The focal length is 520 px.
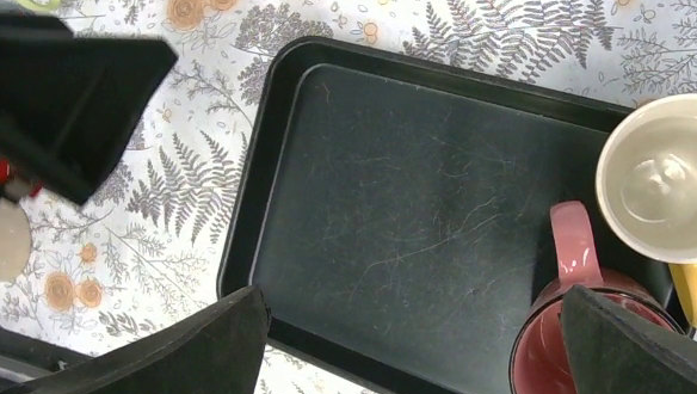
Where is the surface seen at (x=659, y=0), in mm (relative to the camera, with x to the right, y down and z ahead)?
(204, -130, 323)

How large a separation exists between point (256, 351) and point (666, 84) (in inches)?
12.43

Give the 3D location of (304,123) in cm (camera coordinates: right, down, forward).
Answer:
(-3.4, -5.9, 43.1)

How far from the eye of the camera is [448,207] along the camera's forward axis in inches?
14.93

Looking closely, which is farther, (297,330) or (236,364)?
(297,330)

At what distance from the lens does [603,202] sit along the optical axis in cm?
23.9

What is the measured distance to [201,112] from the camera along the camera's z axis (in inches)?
18.73

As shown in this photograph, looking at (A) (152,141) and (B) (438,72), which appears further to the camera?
(A) (152,141)

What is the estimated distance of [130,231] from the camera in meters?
0.508

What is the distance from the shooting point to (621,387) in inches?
3.80

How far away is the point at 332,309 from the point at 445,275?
9.9cm

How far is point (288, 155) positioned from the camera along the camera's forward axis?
0.437m

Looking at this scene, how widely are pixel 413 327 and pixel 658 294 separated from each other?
175mm

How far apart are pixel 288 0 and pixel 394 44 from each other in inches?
4.03

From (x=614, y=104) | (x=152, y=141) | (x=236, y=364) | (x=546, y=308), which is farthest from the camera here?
(x=152, y=141)

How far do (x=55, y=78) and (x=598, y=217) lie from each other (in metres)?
0.310

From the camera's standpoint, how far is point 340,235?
1.363 feet

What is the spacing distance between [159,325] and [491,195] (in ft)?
1.070

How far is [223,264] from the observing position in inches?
17.14

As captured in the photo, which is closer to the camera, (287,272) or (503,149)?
(503,149)

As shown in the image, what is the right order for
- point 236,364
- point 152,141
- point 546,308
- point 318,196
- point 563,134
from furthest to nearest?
point 152,141 > point 318,196 > point 563,134 > point 546,308 > point 236,364

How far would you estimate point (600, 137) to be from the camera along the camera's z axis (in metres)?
0.335

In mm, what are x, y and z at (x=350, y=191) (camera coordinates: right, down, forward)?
(3, -4, 413)
